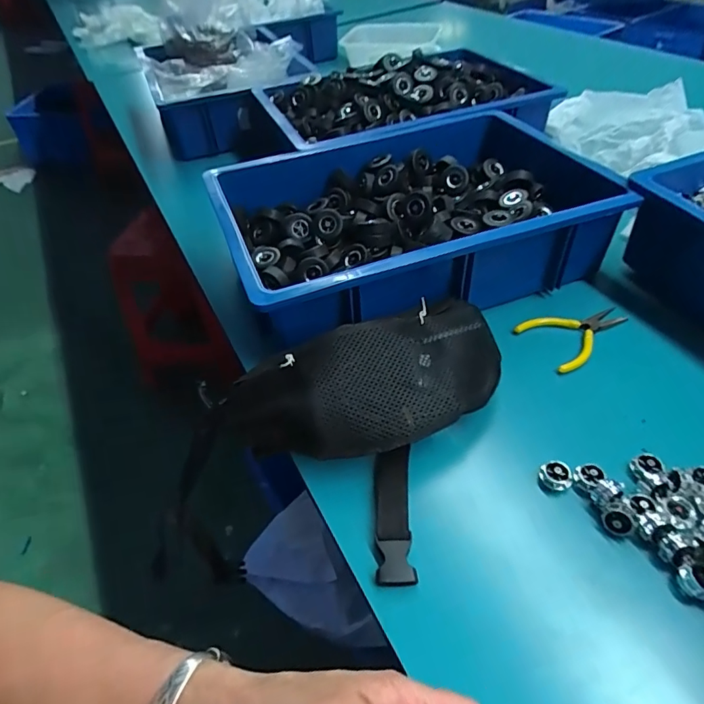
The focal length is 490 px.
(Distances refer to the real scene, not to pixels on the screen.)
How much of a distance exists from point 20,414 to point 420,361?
1.450 metres

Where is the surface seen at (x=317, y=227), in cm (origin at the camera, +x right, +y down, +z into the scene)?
(-4.2, -15.3, 60.5)

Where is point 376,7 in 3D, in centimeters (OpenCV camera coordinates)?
(8.2, -114.7, 163.3)

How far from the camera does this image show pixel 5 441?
1.391m

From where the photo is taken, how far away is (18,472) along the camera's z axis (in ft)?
4.378

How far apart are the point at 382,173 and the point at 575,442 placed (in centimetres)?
41.2

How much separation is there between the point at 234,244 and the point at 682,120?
0.664 meters

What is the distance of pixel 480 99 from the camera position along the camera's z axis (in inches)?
31.07

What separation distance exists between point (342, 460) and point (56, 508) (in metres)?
1.182

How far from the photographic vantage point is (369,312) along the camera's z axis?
1.609 feet

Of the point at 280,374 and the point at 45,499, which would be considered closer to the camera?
the point at 280,374

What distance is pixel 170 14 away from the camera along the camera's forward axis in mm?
1178

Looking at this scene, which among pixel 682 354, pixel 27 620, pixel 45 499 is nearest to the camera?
pixel 27 620

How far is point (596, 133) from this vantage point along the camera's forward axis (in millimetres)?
792

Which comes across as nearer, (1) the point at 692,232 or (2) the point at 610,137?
(1) the point at 692,232

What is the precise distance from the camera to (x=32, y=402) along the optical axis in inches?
60.92

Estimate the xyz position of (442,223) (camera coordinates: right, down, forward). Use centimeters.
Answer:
(11.1, -15.9, 60.3)

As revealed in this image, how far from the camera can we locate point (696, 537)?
0.360 m

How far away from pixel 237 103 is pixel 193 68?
0.238 metres

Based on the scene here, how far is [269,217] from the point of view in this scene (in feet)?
2.148

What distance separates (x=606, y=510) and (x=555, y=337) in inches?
8.38

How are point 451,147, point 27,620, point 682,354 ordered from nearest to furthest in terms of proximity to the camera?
point 27,620 < point 682,354 < point 451,147
